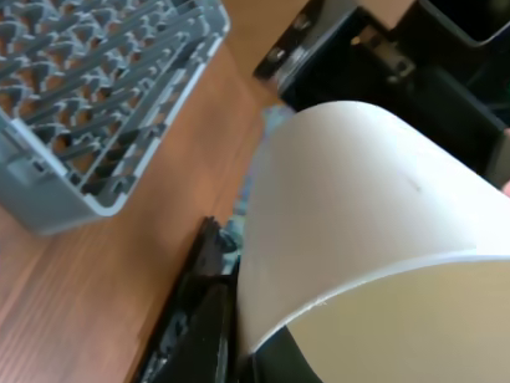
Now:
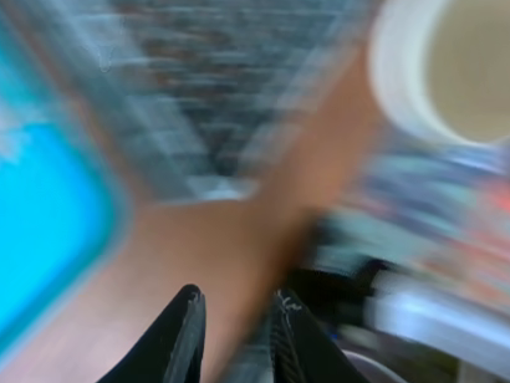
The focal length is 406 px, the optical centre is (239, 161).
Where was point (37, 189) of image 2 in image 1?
out of view
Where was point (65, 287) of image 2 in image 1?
out of view
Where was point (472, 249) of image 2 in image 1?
hidden
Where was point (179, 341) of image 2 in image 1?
on the gripper
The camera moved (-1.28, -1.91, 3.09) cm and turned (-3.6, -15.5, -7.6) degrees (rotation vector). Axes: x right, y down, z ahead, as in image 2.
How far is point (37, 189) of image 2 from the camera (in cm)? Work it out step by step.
Match in image 1: out of view, so can't triangulate
Depth ≈ 36.7 cm
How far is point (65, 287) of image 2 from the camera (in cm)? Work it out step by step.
Match in image 1: out of view, so can't triangulate
Depth ≈ 37.7 cm
